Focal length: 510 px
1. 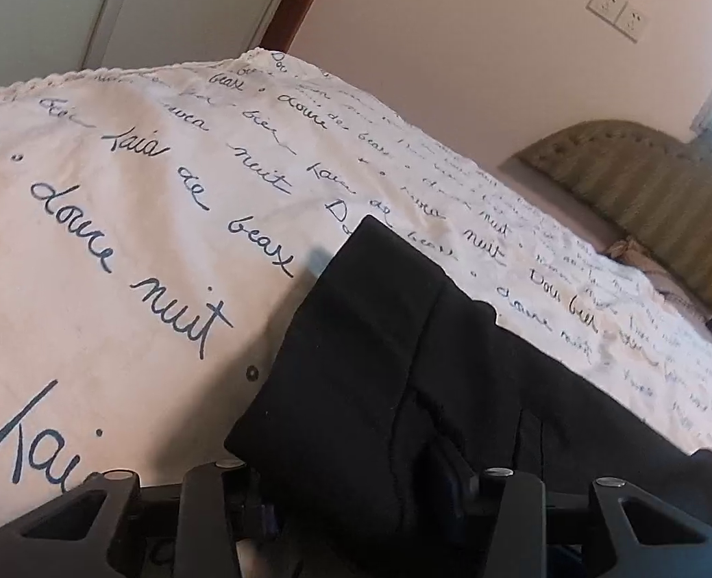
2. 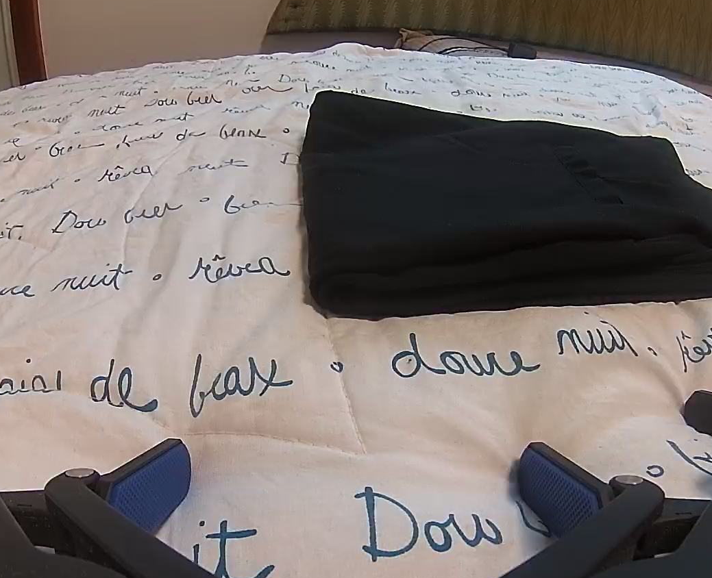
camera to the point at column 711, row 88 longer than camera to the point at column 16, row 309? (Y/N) Y
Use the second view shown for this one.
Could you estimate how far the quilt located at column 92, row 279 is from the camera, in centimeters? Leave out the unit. 20.8
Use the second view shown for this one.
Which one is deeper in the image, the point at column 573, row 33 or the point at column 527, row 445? point at column 573, row 33
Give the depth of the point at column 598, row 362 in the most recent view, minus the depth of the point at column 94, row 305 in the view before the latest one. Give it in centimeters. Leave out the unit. 3.1
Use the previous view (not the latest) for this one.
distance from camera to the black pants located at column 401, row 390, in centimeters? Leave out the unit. 15.0
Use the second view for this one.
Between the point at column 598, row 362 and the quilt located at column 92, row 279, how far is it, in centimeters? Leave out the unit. 21.0
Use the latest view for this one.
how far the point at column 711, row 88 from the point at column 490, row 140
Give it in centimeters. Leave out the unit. 191.7
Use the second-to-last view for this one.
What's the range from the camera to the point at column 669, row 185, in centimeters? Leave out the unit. 125.1
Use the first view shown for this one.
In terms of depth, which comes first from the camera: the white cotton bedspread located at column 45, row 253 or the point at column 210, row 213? white cotton bedspread located at column 45, row 253
